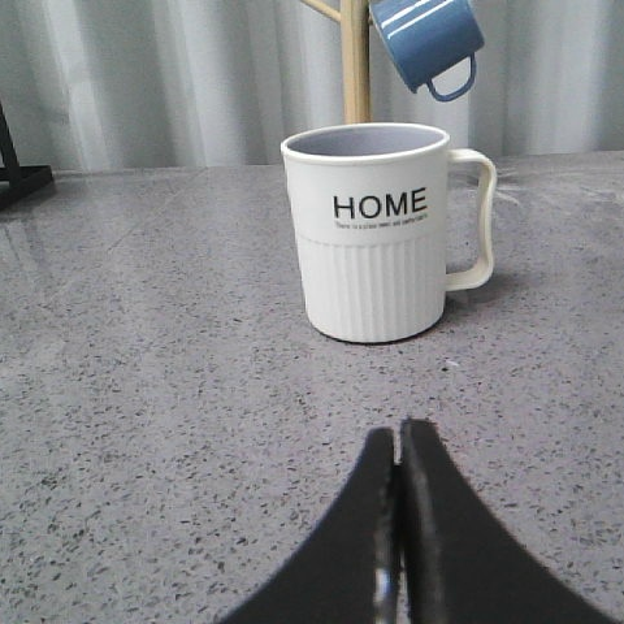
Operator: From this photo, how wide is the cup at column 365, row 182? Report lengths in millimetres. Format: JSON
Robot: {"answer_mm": 102}
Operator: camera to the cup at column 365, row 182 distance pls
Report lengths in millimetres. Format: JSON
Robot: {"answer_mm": 268}
